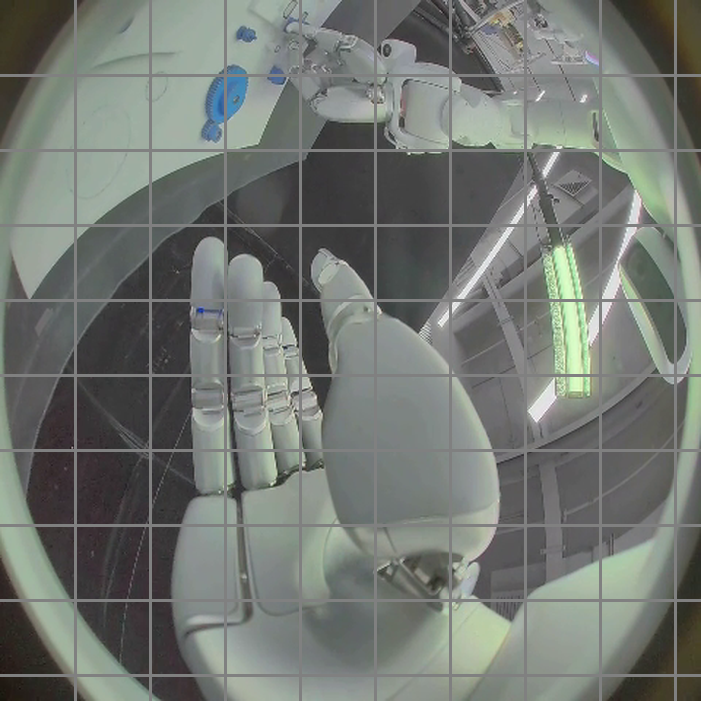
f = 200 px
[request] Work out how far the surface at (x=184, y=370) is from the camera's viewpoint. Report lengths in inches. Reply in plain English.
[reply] Depth: 23.2 inches.
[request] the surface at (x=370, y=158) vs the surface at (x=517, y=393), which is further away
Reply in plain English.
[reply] It's the surface at (x=517, y=393).
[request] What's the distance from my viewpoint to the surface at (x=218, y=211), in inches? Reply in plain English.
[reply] The surface at (x=218, y=211) sits about 29.0 inches away.
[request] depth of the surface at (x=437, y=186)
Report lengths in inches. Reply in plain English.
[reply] Roughly 37.5 inches from the viewpoint.
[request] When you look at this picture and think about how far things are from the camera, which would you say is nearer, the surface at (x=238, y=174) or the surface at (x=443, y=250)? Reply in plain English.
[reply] The closer one is the surface at (x=238, y=174).
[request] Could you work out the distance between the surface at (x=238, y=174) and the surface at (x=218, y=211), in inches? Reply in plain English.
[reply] The distance is about 24.7 inches.
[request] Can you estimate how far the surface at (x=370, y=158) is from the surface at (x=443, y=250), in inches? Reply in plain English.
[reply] Estimated: 26.3 inches.
